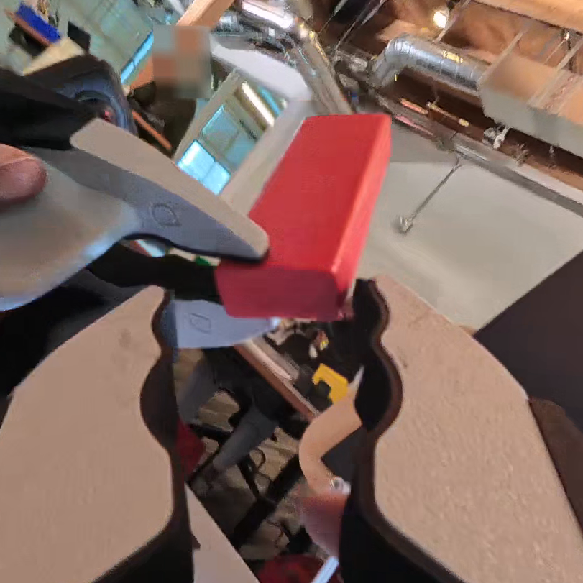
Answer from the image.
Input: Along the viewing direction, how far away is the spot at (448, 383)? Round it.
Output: Its depth is about 10 centimetres.
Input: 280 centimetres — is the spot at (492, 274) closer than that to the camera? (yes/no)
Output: no
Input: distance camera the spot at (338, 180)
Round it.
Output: I'd say 16 centimetres.
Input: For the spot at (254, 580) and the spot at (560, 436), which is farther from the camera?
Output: My answer is the spot at (254, 580).
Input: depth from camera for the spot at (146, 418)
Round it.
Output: The spot at (146, 418) sits about 9 centimetres away.
